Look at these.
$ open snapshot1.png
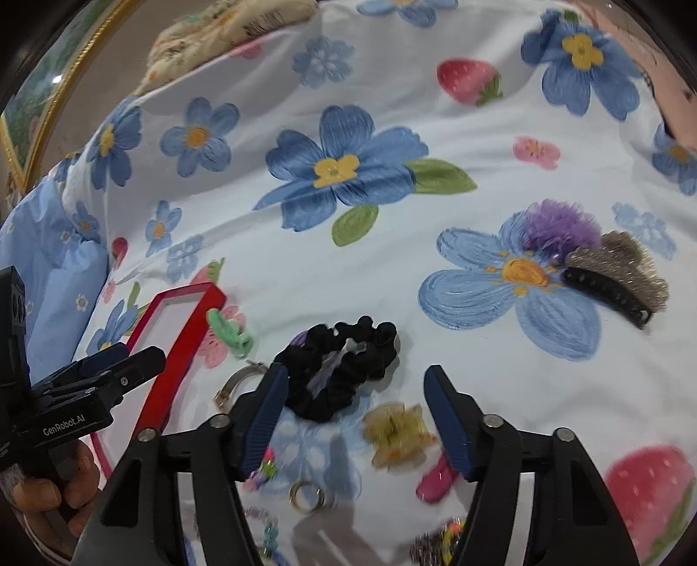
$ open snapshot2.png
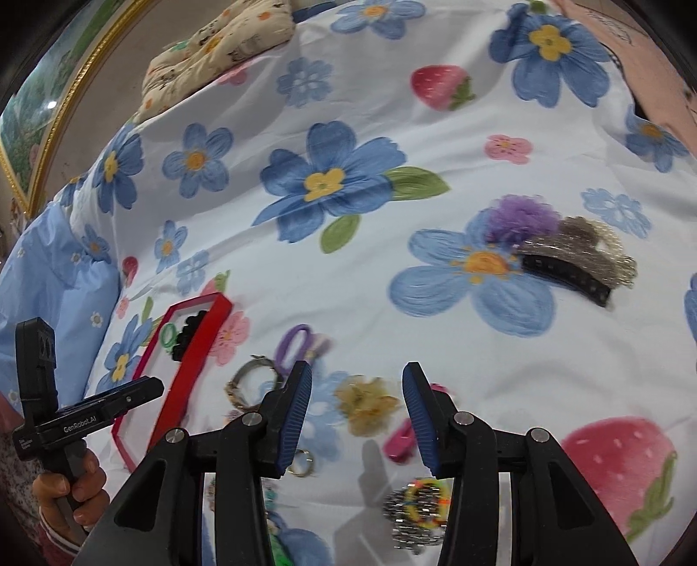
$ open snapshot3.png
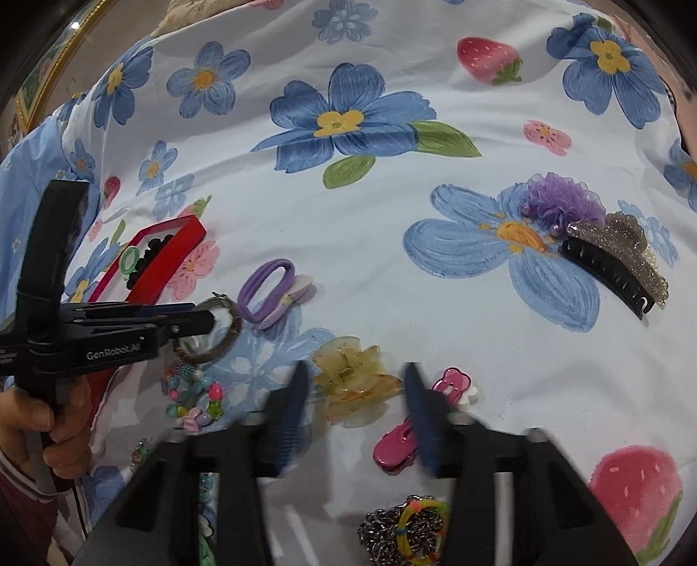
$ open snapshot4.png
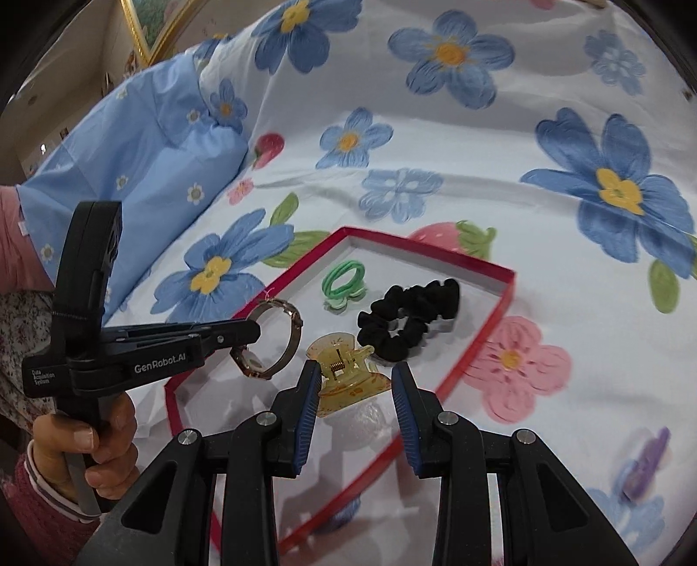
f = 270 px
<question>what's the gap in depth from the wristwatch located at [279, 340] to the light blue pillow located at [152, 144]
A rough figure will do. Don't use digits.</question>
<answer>twenty-seven centimetres</answer>
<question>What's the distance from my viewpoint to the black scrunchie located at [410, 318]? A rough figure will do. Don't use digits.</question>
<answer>nineteen centimetres</answer>
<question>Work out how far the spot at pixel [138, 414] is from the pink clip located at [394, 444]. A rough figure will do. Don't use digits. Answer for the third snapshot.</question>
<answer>twenty centimetres</answer>
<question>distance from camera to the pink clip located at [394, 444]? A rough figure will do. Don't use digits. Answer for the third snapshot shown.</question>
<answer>ten centimetres</answer>
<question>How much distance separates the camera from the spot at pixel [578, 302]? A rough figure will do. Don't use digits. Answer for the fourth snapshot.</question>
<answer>sixteen centimetres</answer>
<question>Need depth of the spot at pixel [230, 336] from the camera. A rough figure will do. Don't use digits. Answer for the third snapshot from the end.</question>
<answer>thirty-one centimetres</answer>
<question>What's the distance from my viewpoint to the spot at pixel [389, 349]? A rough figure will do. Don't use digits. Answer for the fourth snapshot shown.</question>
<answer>nineteen centimetres</answer>
